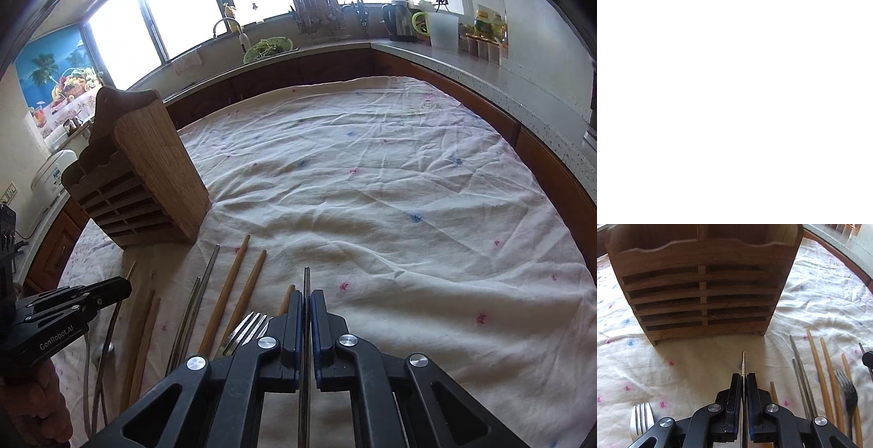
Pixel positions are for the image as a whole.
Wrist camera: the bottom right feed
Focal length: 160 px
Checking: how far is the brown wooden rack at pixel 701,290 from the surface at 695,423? 9.8cm
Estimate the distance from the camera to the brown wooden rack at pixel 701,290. 12.3cm
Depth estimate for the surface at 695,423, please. 6.2cm
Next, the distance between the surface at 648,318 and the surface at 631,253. 6.9cm
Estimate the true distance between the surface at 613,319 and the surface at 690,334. 13.7cm
